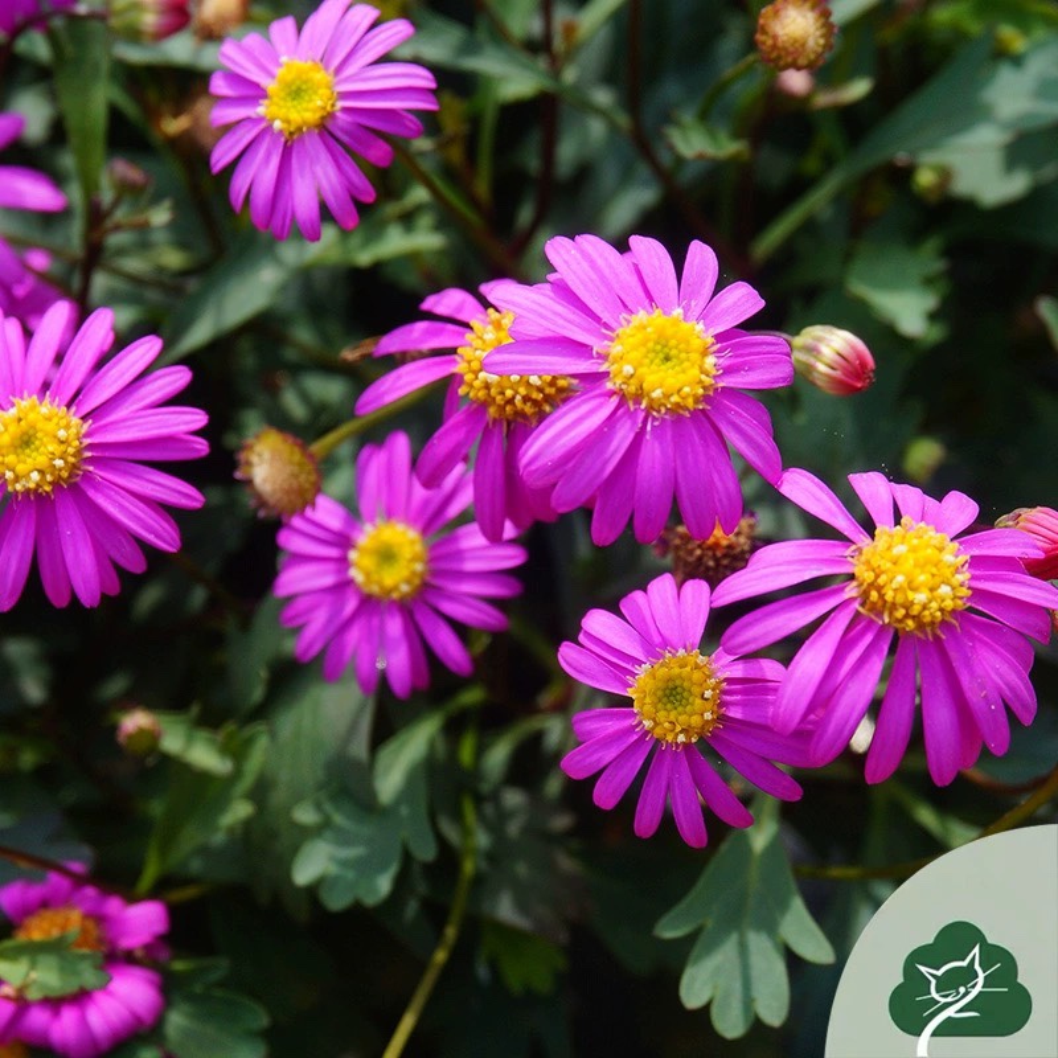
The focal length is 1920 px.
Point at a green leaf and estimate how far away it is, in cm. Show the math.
Pixel: (745, 930)
Endpoints: (732, 1038), (761, 800)
Size in pixels = √((761 - 732)² + (1038 - 800)²) = 240 px
True size ≈ 2.0 cm
Distance = focal length · true size / size in pixels = 1920 · 2.0 / 240 = 16.0 cm
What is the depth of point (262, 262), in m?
0.187
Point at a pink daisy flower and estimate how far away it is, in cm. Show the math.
Pixel: (643, 384)
Endpoints: (582, 236), (706, 534)
Size in pixels = √((706 - 582)² + (534 - 236)²) = 323 px
True size ≈ 2.5 cm
Distance = focal length · true size / size in pixels = 1920 · 2.5 / 323 = 14.9 cm
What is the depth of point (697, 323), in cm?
14.8
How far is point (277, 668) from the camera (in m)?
0.189
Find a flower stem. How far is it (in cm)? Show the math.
Pixel: (363, 423)
Endpoints: (310, 451), (433, 386)
Size in pixels = √((433 - 310)² + (451 - 386)²) = 139 px
True size ≈ 1.2 cm
Distance = focal length · true size / size in pixels = 1920 · 1.2 / 139 = 16.6 cm
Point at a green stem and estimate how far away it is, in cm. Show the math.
Pixel: (460, 214)
Endpoints: (394, 143), (520, 278)
Size in pixels = √((520 - 394)² + (278 - 143)²) = 185 px
True size ≈ 1.8 cm
Distance = focal length · true size / size in pixels = 1920 · 1.8 / 185 = 18.7 cm
